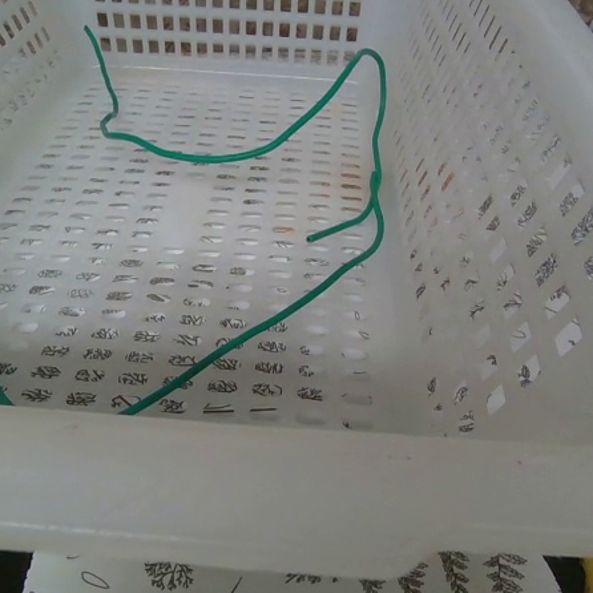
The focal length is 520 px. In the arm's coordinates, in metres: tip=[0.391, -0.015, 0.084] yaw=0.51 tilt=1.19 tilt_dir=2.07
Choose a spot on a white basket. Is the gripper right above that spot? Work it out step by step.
White basket: pixel (250, 484)
Going straight down, the gripper lands at: (287, 508)
Gap right in the image ≈ -0.005 m
Gap up in the image ≈ -0.010 m, ignoring height (the point only appears above the landing spot because of the viewpoint)
Image right, in the arm's axes = (cos(yaw), sin(yaw)) = (cos(0.51), sin(0.51)) = (0.873, 0.488)
Image up, in the arm's axes = (-sin(yaw), cos(yaw)) = (-0.488, 0.873)
Move = gap right × image right + gap up × image up = -0.005 × (0.873, 0.488) + (-0.010) × (-0.488, 0.873) = (0.001, -0.011) m
New position = tip + move = (0.391, -0.015) + (0.001, -0.011) = (0.392, -0.026) m
Distance to move = √(0.001² + (-0.011)²) = 0.011 m
Lined up (within 0.02 m)? 0.011 < 0.02, so yes
